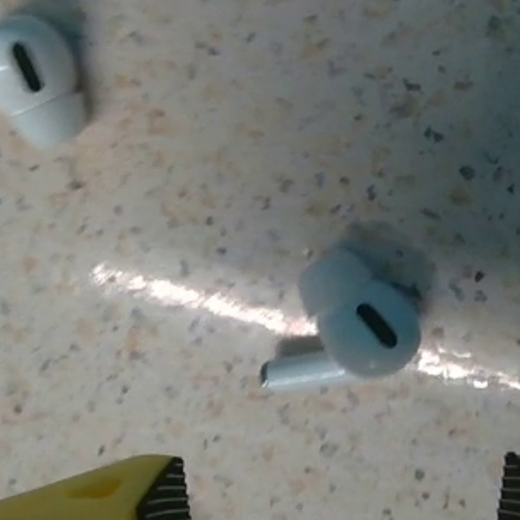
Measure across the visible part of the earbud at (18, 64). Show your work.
Physical span ≈ 1.6 cm
Endpoints: (7, 113), (30, 16)
Span in the image = √((30 - 7)² + (113 - 16)²) = 100 px
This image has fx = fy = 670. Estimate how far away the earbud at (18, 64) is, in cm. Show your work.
Distance = focal length × physical span / span in the image = 670 × 1.6 / 100 = 10.7 cm
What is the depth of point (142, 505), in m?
0.076
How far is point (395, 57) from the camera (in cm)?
10.2
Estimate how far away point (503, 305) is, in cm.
11.0
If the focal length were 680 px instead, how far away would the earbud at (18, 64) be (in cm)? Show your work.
Distance = focal length × physical span / span in the image = 680 × 1.6 / 100 = 10.9 cm
